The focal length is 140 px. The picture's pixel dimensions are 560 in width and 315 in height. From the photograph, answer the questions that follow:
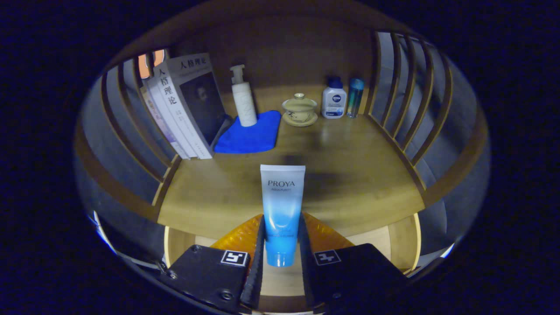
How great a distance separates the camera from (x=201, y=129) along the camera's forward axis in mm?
244

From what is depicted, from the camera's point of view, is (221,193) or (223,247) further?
(221,193)

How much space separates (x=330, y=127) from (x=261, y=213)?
0.262m

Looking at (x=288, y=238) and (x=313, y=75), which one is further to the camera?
(x=313, y=75)

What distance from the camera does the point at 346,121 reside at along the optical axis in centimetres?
32.9

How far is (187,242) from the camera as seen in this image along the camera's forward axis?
0.208 metres

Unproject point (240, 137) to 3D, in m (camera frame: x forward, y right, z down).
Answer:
(0.287, -0.092, -0.053)

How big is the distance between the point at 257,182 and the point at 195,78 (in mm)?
268

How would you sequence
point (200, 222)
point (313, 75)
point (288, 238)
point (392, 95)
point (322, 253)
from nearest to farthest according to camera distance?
1. point (322, 253)
2. point (288, 238)
3. point (200, 222)
4. point (392, 95)
5. point (313, 75)

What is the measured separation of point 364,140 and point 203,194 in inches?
13.77

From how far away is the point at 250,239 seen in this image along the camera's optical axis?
0.286 feet

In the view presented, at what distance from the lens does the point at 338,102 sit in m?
0.301

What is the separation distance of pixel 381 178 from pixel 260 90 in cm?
34.6

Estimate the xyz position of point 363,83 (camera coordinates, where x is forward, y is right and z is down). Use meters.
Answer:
(0.262, 0.202, -0.221)

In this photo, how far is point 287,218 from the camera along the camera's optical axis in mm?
122

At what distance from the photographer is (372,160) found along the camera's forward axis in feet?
0.770

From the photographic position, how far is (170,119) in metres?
0.191

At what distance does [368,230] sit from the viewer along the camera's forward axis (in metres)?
0.149

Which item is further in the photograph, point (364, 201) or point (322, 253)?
point (364, 201)

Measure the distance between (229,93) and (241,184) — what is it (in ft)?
0.868

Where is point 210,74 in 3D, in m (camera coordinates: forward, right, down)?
(0.240, -0.176, -0.234)

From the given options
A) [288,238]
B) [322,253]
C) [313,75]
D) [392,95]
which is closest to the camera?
[322,253]

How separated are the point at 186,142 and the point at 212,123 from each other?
0.080 meters
